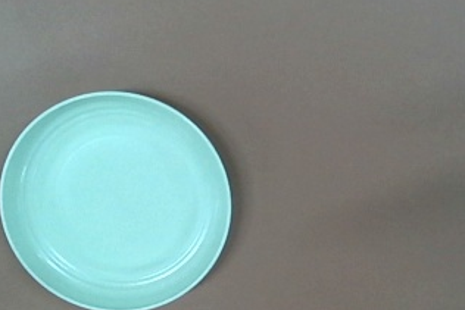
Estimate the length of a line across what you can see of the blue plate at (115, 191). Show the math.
Physical span ≈ 19.9 cm
Edge pixels: (0, 202), (230, 202)
Apparent span = 230 - 0 = 230 px
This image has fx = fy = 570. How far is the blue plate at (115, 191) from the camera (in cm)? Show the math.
Distance = focal length · physical span / apparent span = 570 · 19.9 / 230 = 49.3 cm
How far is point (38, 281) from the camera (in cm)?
50.5
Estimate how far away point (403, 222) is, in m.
0.53
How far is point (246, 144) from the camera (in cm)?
50.8
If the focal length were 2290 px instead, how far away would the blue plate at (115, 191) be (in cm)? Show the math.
Distance = focal length · physical span / apparent span = 2290 · 19.9 / 230 = 198.1 cm
